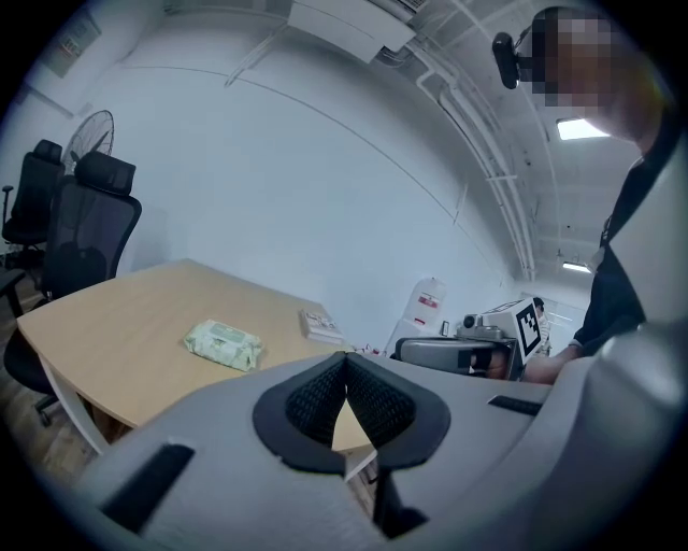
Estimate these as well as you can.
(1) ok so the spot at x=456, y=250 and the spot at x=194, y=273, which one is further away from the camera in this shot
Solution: The spot at x=456, y=250
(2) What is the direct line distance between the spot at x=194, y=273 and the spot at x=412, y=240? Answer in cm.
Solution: 170.9 centimetres
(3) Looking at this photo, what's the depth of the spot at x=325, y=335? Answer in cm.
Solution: 67.2 centimetres
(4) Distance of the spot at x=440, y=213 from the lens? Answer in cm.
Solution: 161.8 centimetres
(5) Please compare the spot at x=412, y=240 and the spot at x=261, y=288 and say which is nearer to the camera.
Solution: The spot at x=261, y=288
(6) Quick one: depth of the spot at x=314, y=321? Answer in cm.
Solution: 76.8 centimetres
